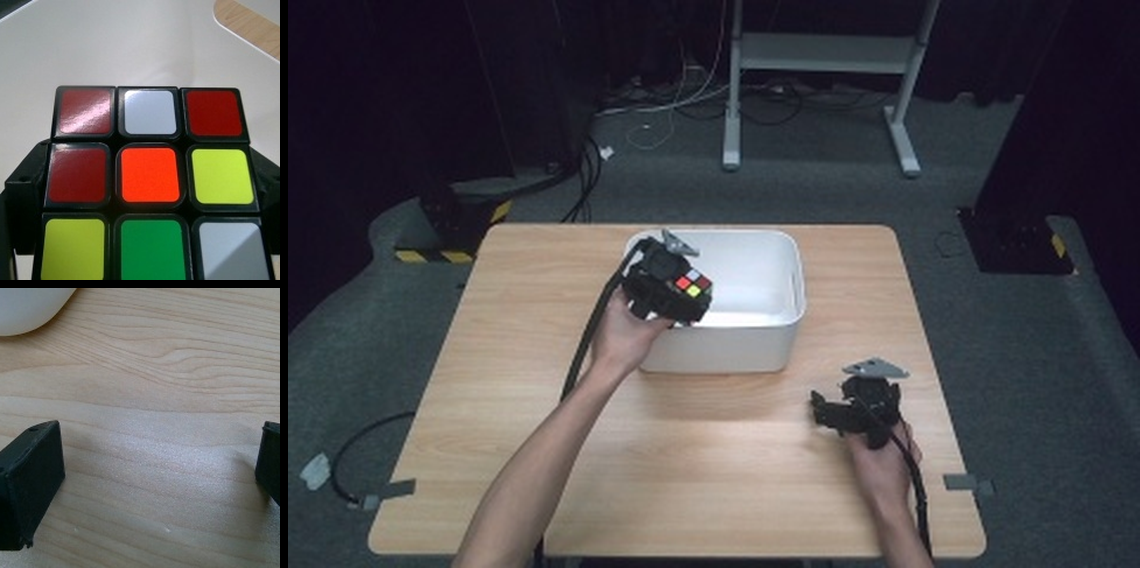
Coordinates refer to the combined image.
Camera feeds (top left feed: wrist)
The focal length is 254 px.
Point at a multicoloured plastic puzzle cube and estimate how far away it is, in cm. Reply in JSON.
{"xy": [149, 187], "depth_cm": 6.9}
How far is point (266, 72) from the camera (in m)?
0.21
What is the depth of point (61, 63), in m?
0.21
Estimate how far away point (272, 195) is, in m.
0.07
